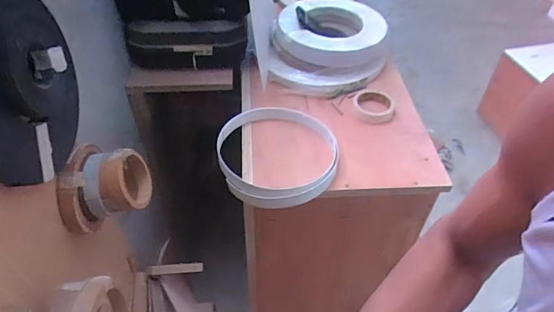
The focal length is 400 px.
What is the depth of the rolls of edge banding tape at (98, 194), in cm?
61.5
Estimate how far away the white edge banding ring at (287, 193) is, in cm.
80.0
